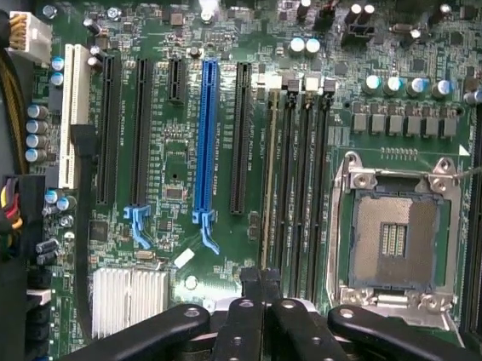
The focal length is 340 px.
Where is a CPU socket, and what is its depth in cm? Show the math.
Location: (393, 239)
Opposite edges: (329, 235), (458, 244)
Size in the image = sqrt((458 - 329)^2 + (244 - 235)^2) = 129 px
Physical size ≈ 7.7 cm
Depth = focal length * physical size / size in the image = 340 * 7.7 / 129 = 20.3 cm
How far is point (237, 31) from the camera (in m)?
0.205
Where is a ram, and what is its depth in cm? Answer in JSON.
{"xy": [269, 180], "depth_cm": 20.4}
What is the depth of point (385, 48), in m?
0.200
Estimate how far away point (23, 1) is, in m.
0.207
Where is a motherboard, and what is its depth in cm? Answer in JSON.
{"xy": [172, 161], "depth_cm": 20.9}
